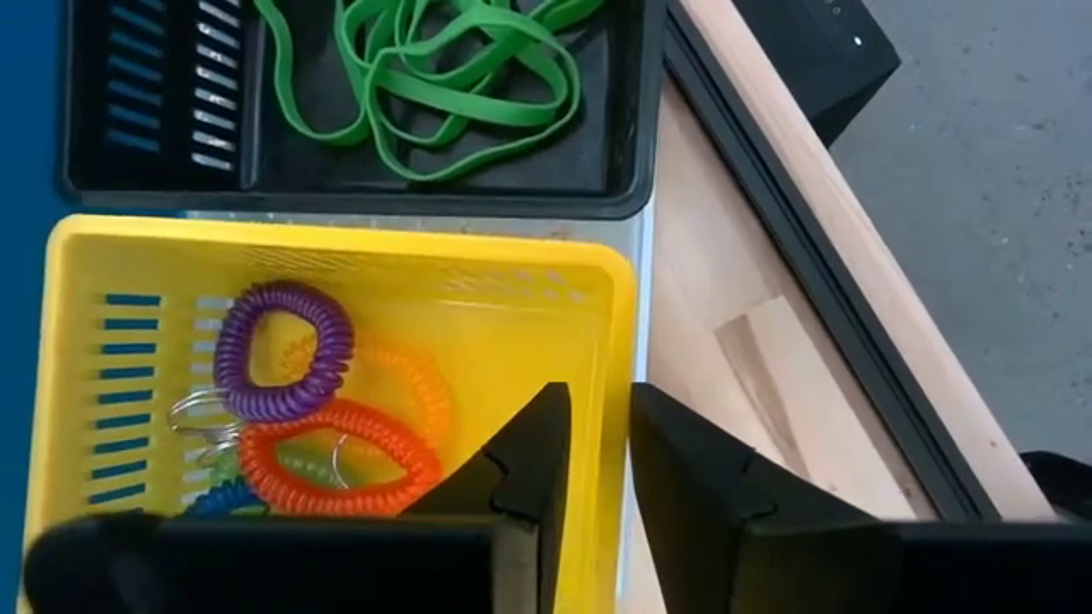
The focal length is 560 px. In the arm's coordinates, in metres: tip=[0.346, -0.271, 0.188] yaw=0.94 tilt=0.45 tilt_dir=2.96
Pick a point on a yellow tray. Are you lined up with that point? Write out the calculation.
Yellow tray: at (514, 306)
Going straight down, the gripper lands at: (598, 403)
Offset right in the picture ≈ -0.030 m
Offset up in the picture ≈ 0.021 m
Picture right, in the arm's axes = (cos(yaw), sin(yaw)) = (cos(0.94), sin(0.94)) = (0.590, 0.808)
Picture up, in the arm's axes = (-sin(yaw), cos(yaw)) = (-0.808, 0.590)
Move = offset right · picture right + offset up · picture up = -0.030 · (0.590, 0.808) + 0.021 · (-0.808, 0.590) = (-0.035, -0.012) m
Goal = tip + move = (0.346, -0.271) + (-0.035, -0.012) = (0.311, -0.283) m
Length of the move = √((-0.035)² + (-0.012)²) = 0.037 m
Lined up (within 0.02 m)? 0.037 ≥ 0.02, so no
